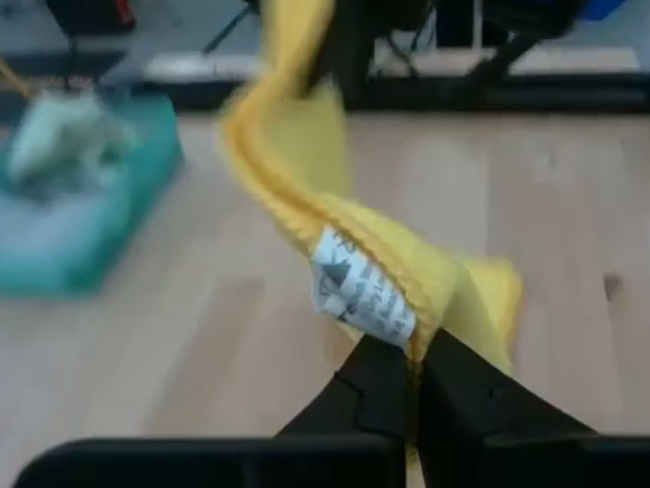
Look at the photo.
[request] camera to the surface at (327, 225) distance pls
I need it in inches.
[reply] 3.4 inches
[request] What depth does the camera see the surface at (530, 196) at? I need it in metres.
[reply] 0.459 metres
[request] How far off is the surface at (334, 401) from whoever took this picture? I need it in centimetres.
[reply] 6.6 centimetres
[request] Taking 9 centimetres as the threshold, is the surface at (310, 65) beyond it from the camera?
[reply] yes
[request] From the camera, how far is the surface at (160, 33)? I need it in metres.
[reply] 3.330 metres
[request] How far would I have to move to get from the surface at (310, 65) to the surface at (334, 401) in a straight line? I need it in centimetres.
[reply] 8.0 centimetres
